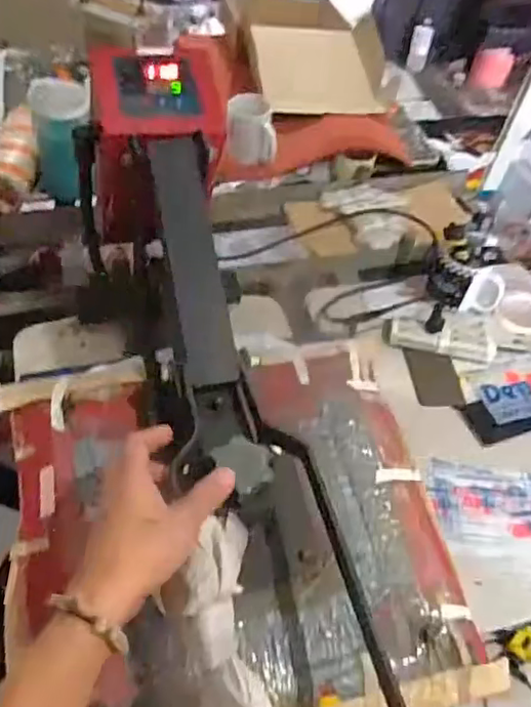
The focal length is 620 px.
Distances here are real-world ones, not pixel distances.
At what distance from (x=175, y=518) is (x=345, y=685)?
216mm

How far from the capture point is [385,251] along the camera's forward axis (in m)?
1.065

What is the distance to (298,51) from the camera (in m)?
1.295

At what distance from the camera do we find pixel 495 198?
1422mm

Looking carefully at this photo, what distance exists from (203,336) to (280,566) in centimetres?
21.8

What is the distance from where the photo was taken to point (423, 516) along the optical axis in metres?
0.596

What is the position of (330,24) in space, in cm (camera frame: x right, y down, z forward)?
(14.1, -72.1, 142.0)

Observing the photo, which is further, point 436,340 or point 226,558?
point 436,340

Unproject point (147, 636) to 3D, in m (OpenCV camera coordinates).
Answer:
(-0.096, 0.229, 0.483)

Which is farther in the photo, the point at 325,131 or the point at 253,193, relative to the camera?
the point at 325,131

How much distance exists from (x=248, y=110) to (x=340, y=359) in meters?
0.650

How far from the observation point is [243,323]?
35.68 inches

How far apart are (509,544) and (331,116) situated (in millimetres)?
867

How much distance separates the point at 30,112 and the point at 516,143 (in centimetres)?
97.0

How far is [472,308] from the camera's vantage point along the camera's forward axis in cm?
99.7

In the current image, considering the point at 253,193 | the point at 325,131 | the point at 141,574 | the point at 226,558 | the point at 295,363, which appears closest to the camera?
the point at 141,574

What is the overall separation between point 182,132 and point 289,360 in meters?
0.255

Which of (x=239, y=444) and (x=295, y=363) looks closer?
(x=239, y=444)

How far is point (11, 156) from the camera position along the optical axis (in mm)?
1021

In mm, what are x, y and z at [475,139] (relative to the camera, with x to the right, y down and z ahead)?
(652, -664, 2022)

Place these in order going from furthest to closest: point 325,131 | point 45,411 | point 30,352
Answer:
point 325,131
point 30,352
point 45,411

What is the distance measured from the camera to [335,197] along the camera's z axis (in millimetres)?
1142

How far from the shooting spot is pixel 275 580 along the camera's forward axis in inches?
20.90
